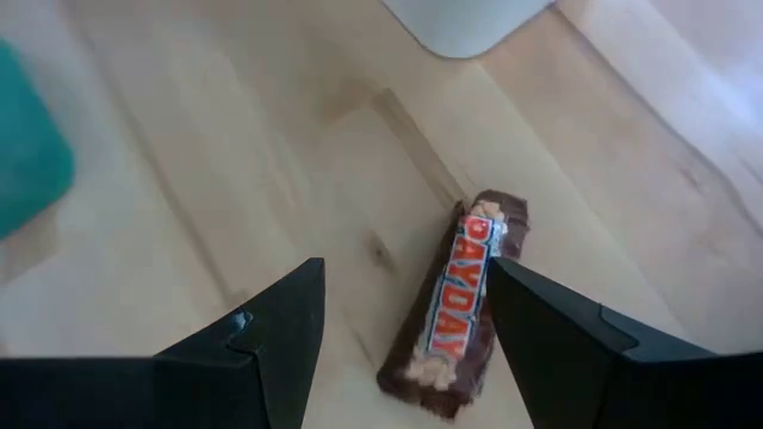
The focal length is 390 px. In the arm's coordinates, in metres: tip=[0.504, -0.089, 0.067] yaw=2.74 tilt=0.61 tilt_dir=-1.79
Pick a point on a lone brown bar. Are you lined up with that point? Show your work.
Lone brown bar: at (459, 303)
Spot straight below the gripper: (421, 286)
Offset right in the picture ≈ 0.015 m
Offset up in the picture ≈ -0.007 m
Picture right, in the arm's axes = (cos(yaw), sin(yaw)) = (cos(2.74), sin(2.74)) = (-0.920, 0.391)
Picture up, in the arm's axes = (-sin(yaw), cos(yaw)) = (-0.391, -0.920)
Move = offset right * picture right + offset up * picture up = 0.015 * (-0.920, 0.391) + (-0.007) * (-0.391, -0.920) = (-0.011, 0.012) m
Goal = tip + move = (0.504, -0.089) + (-0.011, 0.012) = (0.493, -0.077) m
Length of the move = sqrt((-0.011)^2 + 0.012^2) = 0.016 m
Lined up (within 0.02 m)? 0.016 < 0.02, so yes
